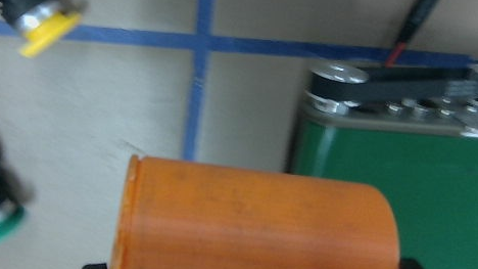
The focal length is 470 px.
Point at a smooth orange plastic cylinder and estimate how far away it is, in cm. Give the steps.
Position in the image: (218, 241)
Edges: (117, 230), (397, 264)
Size in pixels = √((397 - 117)² + (264 - 230)²) = 282 px
Actual size ≈ 8.2 cm
Distance from the camera = focal length · actual size / size in pixels = 470 · 8.2 / 282 = 13.7 cm
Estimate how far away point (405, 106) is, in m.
0.26
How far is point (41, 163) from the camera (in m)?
0.32
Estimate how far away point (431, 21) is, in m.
0.30
